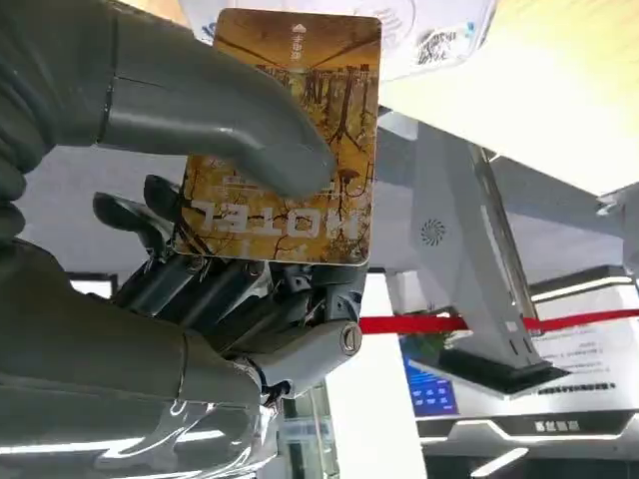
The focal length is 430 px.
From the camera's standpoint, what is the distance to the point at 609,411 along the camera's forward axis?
19.723 feet

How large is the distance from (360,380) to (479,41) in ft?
11.246

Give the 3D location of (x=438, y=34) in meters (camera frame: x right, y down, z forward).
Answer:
(0.055, -0.095, 0.198)

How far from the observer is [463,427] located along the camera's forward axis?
7.471m

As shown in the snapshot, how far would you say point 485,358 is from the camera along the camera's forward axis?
1290 mm

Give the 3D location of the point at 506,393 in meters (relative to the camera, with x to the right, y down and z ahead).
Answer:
(0.479, 0.396, 1.095)

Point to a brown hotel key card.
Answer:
[337,81]

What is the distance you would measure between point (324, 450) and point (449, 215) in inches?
93.39

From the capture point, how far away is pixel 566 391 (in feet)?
21.114

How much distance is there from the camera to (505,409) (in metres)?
7.032

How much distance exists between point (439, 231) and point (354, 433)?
7.493 ft

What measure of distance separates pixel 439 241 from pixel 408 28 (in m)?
1.282

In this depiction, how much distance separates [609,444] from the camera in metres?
5.952

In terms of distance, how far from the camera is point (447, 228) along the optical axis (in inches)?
55.57

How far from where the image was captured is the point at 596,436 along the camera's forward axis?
6.080 meters
